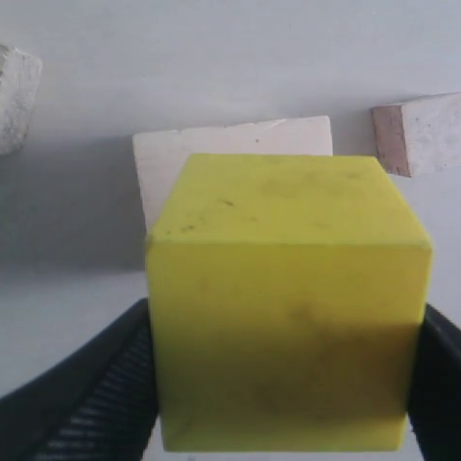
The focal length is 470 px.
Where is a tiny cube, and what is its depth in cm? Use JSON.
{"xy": [424, 133], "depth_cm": 24.9}
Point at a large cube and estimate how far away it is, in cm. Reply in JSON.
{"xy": [289, 261], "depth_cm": 9.5}
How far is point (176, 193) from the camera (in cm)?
11.4
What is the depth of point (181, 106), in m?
0.258
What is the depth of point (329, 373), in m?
0.107
